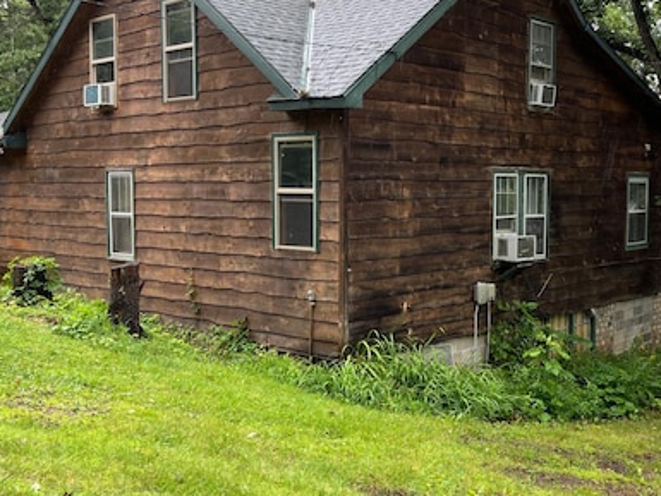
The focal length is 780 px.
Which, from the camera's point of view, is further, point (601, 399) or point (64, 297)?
point (64, 297)

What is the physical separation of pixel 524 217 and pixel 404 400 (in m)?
4.85

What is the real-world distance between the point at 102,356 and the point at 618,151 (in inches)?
424

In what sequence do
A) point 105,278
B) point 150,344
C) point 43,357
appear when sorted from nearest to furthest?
point 43,357 → point 150,344 → point 105,278

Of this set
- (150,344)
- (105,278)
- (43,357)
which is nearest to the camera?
(43,357)

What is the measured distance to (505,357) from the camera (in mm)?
12058

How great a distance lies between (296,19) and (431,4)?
2.20 meters

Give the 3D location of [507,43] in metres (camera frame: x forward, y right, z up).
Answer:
(12.30, 2.84, 3.27)

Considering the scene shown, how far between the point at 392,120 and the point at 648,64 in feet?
28.1

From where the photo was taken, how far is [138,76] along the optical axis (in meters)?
12.7

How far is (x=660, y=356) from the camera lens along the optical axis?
15110 mm

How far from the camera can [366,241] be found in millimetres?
10122

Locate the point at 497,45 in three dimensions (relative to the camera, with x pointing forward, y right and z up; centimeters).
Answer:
(1208, 262, 319)

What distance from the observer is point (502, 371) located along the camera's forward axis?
11.3m

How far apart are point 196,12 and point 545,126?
6.06 m

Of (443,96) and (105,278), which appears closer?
(443,96)

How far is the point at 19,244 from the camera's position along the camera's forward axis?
15645mm

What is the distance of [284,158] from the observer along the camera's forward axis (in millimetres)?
10522

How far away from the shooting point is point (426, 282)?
36.2 feet

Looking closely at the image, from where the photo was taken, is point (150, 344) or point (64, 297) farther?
point (64, 297)

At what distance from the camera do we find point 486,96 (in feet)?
39.1

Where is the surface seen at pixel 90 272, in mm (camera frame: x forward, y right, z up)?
(14023, -4235, -421)

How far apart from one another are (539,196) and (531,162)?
0.70 metres
